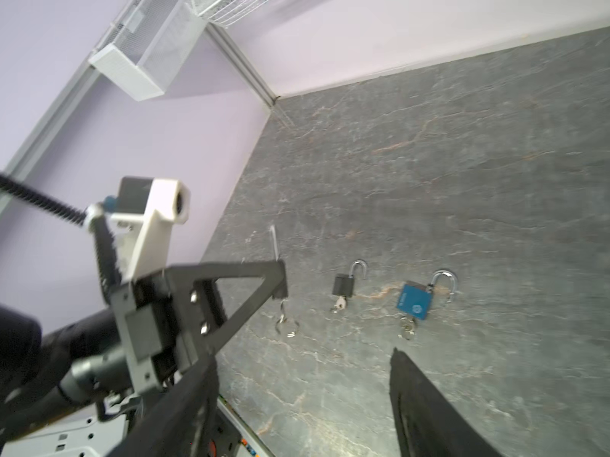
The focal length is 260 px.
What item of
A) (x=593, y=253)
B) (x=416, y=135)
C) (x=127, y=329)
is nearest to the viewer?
(x=127, y=329)

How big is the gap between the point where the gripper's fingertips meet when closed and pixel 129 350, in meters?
0.120

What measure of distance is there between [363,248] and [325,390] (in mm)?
212

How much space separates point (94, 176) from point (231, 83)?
433 mm

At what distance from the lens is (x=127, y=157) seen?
0.591 m

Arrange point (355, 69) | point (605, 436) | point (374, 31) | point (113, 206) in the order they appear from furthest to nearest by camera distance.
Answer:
point (355, 69)
point (374, 31)
point (605, 436)
point (113, 206)

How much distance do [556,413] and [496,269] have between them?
0.140 m

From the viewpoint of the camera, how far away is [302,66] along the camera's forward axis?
27.21 inches

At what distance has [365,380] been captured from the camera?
1.193 feet

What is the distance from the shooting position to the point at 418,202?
41.8 cm

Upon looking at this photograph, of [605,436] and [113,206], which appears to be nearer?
[113,206]

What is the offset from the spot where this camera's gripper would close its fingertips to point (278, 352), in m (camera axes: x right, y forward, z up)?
(-0.044, 0.360, -0.155)

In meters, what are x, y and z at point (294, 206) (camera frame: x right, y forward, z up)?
(-0.022, 0.574, 0.048)

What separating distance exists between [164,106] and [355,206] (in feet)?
1.743

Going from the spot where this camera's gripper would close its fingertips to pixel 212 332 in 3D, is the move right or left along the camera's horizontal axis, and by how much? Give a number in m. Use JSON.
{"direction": "left", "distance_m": 0.061}

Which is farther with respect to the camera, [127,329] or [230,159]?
[230,159]

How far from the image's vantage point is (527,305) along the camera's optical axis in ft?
0.981

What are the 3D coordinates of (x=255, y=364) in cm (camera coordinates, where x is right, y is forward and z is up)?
(-9.0, 47.4, -23.0)

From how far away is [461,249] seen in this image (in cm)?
35.8

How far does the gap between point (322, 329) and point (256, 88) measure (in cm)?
71.1

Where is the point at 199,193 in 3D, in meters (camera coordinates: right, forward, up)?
(-0.299, 0.725, 0.096)

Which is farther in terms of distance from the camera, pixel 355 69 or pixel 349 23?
pixel 355 69

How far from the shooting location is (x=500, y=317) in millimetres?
308

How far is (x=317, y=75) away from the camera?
69.5cm

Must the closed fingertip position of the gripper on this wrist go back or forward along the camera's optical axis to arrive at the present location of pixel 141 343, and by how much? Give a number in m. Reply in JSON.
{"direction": "forward", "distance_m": 0.059}

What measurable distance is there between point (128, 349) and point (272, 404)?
341mm

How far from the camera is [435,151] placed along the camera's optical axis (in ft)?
1.428
